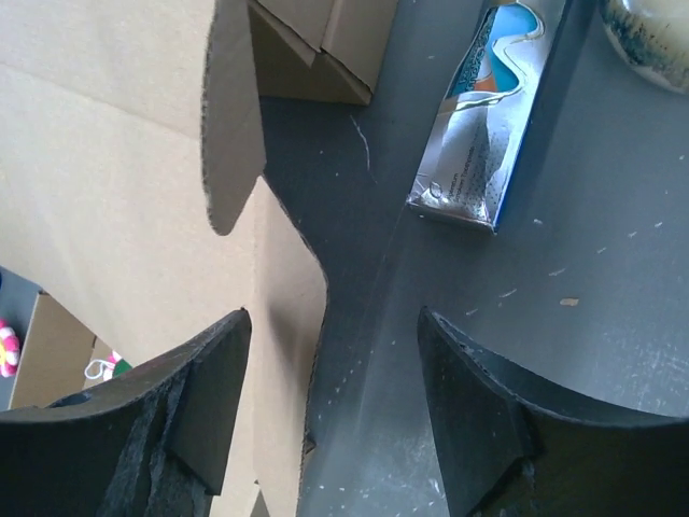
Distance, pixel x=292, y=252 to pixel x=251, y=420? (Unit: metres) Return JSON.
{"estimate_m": 0.13}
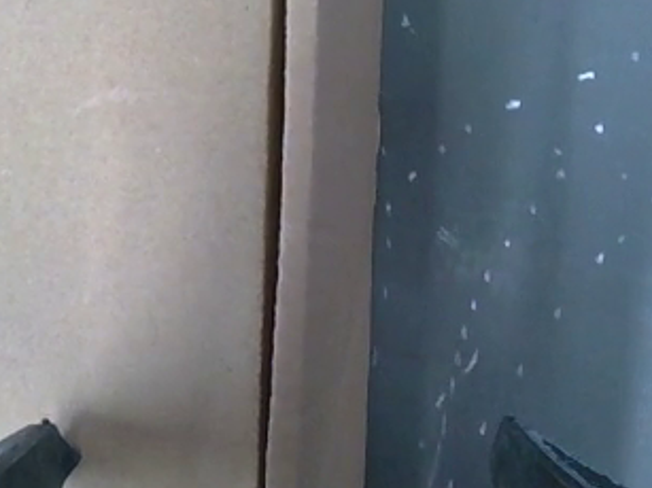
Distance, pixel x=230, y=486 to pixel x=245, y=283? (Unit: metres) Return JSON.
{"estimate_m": 0.03}
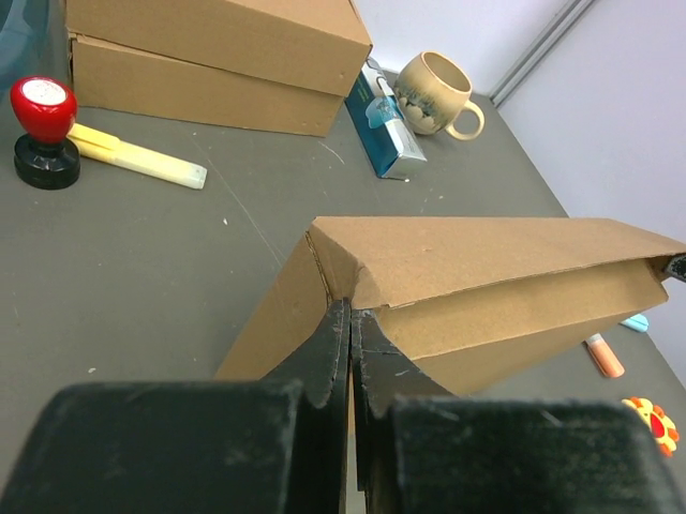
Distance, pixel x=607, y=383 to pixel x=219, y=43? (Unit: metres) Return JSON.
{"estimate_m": 0.56}
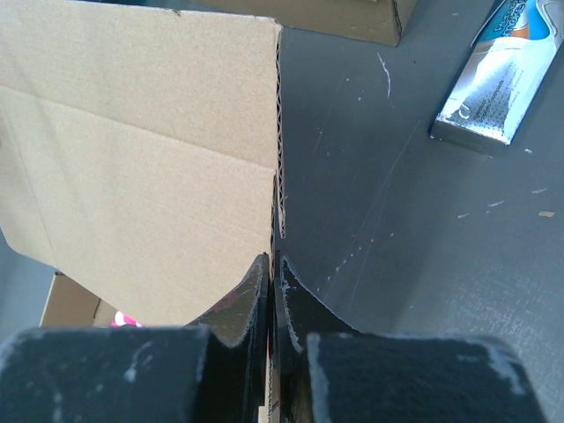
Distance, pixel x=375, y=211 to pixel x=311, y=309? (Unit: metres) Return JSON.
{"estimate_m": 0.21}
